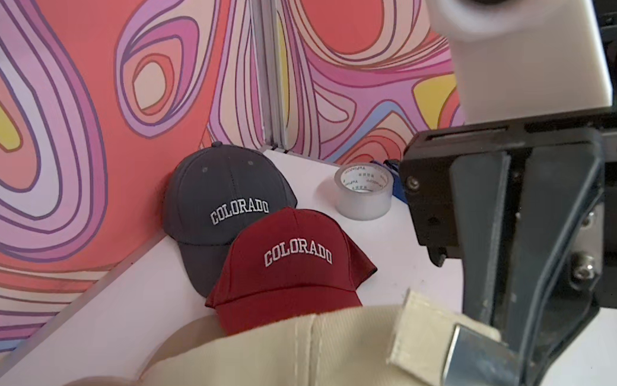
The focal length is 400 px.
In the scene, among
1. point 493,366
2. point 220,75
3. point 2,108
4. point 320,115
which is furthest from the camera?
point 320,115

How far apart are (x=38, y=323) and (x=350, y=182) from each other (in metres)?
0.464

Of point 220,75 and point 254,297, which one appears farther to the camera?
point 220,75

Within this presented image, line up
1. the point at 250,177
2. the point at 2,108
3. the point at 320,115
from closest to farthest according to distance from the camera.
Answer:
the point at 2,108, the point at 250,177, the point at 320,115

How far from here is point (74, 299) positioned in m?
0.555

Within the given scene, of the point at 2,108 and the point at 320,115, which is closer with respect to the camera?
the point at 2,108

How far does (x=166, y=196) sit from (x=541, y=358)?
0.571 meters

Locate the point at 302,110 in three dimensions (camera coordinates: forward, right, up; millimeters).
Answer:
(858, -5, 156)

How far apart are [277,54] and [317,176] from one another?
0.811 ft

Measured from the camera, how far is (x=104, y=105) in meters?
0.559

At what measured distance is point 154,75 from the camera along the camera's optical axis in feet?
2.038

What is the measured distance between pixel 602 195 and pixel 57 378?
51.6 cm

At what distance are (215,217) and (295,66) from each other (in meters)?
0.385

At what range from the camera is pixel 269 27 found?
80.1 centimetres

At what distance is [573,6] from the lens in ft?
0.360

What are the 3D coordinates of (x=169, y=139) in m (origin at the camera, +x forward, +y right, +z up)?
(0.663, -0.210, 0.074)

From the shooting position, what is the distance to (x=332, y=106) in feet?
2.683

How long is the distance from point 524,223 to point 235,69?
714mm

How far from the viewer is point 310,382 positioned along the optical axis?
101 mm

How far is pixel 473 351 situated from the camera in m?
0.091

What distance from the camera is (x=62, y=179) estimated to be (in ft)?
1.717

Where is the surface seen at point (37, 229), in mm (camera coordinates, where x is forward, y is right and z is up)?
(505, -312, -44)

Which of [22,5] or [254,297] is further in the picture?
[22,5]
